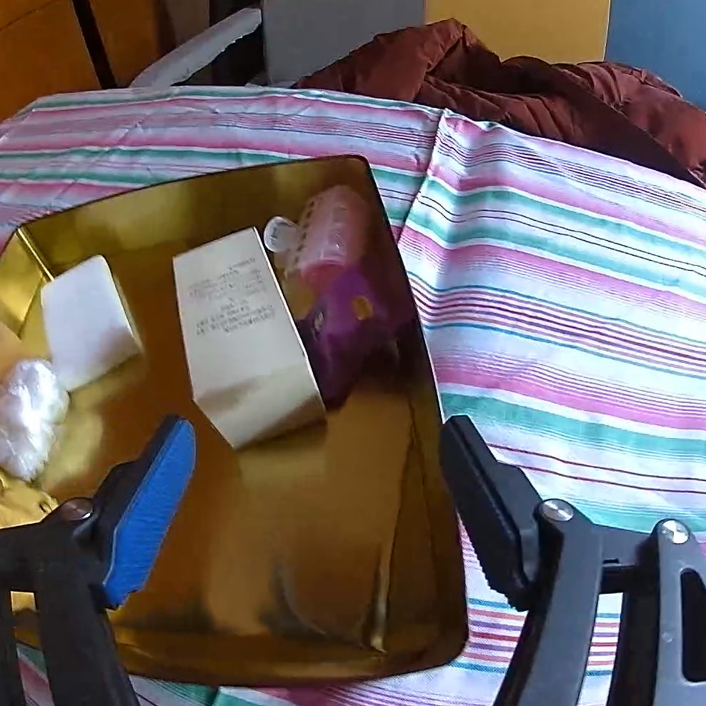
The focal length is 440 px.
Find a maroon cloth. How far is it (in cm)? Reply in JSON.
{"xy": [609, 108], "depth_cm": 39.5}
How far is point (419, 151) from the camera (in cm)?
36.4
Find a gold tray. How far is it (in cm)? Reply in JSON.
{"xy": [311, 559], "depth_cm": 17.6}
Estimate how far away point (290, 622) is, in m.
0.158
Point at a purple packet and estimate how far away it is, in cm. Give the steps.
Pixel: (359, 314)
Edge pixels: (314, 304), (372, 353)
Size in the image = sqrt((372 - 314)**2 + (353 - 304)**2) = 76 px
Actual size ~ 3.9 cm
Distance = focal length * actual size / size in the image = 440 * 3.9 / 76 = 22.6 cm
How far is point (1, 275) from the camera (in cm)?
26.8
